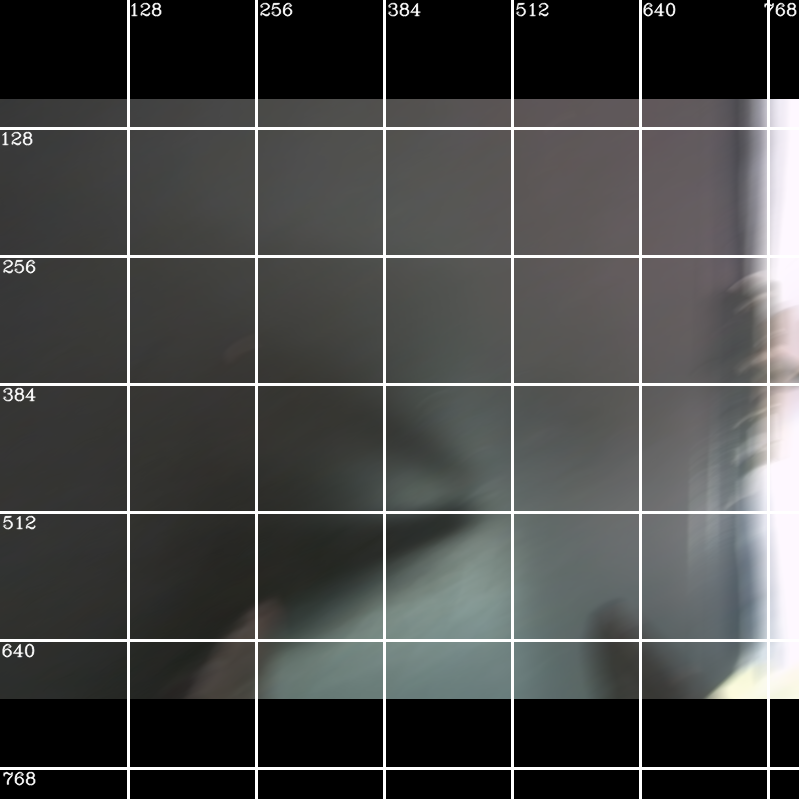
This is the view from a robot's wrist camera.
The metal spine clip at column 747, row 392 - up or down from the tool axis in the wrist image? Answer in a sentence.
In image space, the end effector points at the metal spine clip at column 747, row 392 after moving up.
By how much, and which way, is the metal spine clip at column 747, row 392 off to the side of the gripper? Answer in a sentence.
Relative to the jaws, the side-to-side position of the metal spine clip at column 747, row 392 is 14.5 centimetres right.
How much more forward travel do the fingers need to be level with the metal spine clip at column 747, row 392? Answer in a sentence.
Projected onto the approach axis, the distance from the fingertips to the metal spine clip at column 747, row 392 comes to 9.3 centimetres.
